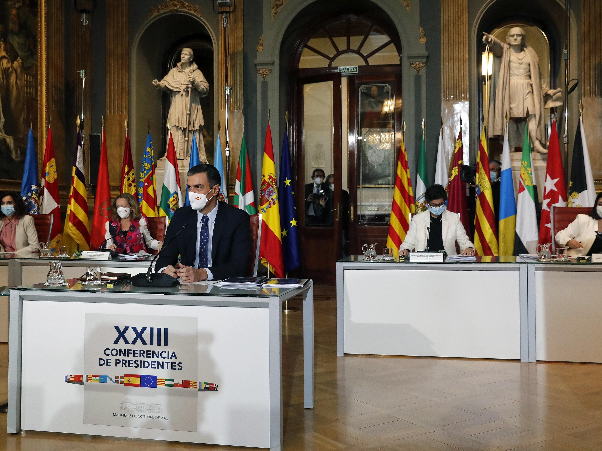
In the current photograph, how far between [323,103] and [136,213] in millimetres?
3634

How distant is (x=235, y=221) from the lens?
3.35 meters

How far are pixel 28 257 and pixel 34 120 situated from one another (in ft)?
9.78

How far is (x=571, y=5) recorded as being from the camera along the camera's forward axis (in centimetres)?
667

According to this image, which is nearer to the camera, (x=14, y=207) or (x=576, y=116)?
(x=14, y=207)

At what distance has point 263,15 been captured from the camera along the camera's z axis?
735 centimetres

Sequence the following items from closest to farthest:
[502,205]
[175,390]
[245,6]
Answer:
[175,390], [502,205], [245,6]

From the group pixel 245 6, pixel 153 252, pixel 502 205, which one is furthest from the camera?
pixel 245 6

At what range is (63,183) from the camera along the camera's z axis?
24.5 feet

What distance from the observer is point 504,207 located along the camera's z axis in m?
6.14

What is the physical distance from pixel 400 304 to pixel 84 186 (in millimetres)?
4256

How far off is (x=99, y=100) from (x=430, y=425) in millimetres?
6529

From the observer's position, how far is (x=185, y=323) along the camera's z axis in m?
2.51

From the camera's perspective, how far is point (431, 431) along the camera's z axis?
2.67m

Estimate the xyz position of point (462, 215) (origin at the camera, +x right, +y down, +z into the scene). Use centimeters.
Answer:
(177, -11, 624)

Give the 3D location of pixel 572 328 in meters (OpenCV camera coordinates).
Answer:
(1.83, 0.69, 3.85)

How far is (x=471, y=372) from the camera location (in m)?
3.68

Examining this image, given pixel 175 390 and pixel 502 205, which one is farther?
pixel 502 205

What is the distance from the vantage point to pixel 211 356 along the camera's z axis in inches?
98.0

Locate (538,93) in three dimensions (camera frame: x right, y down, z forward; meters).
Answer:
(2.74, -1.53, 6.61)

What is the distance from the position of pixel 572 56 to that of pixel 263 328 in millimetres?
5979

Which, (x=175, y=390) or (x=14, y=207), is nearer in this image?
(x=175, y=390)

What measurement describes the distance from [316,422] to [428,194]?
2354 millimetres
